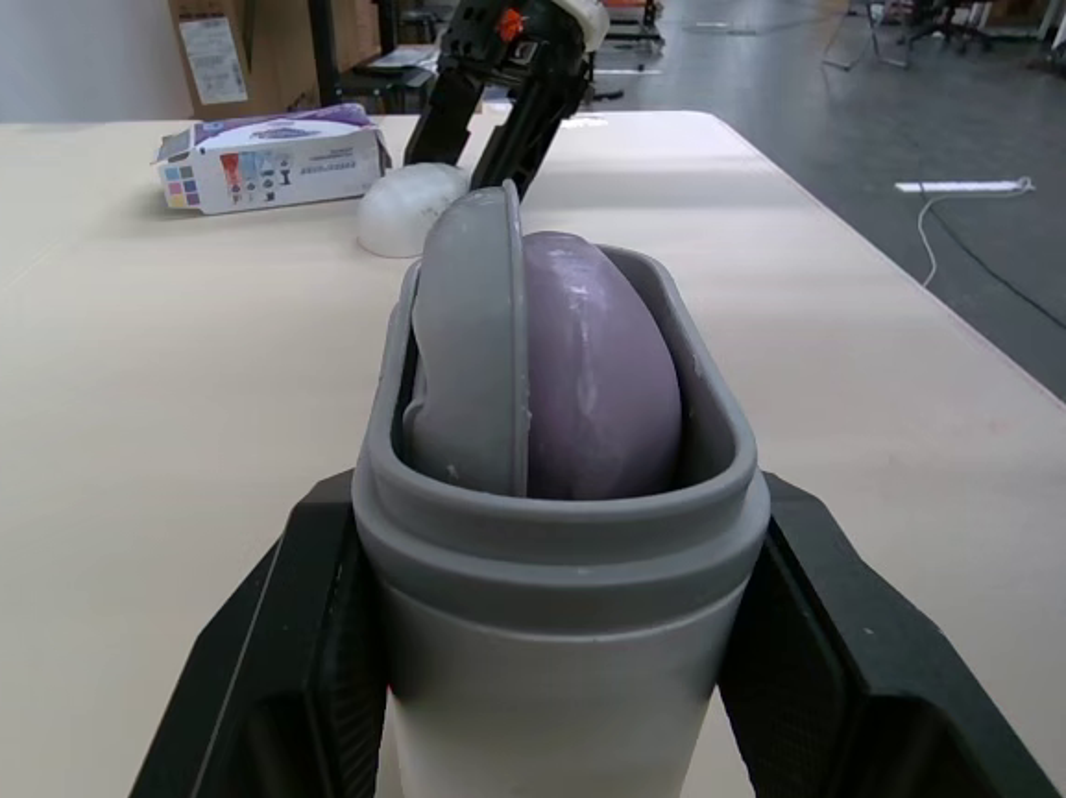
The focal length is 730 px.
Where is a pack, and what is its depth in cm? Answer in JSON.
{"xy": [261, 157], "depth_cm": 37.8}
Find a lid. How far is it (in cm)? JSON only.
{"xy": [411, 202], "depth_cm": 33.2}
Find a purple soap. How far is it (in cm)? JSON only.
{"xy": [593, 359], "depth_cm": 7.1}
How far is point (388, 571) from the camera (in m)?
0.068
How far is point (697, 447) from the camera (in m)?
0.077
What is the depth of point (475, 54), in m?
0.322
